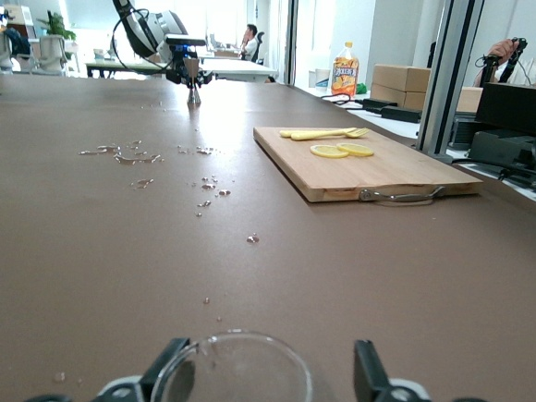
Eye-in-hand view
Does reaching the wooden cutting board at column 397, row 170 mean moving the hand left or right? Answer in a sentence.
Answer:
For the wooden cutting board at column 397, row 170, it's right.
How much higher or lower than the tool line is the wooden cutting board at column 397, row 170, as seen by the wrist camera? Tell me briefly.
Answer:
Around 9.3cm up, I think.
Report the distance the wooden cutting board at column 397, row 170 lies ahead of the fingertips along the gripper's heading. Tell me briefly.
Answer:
32.6cm forward.
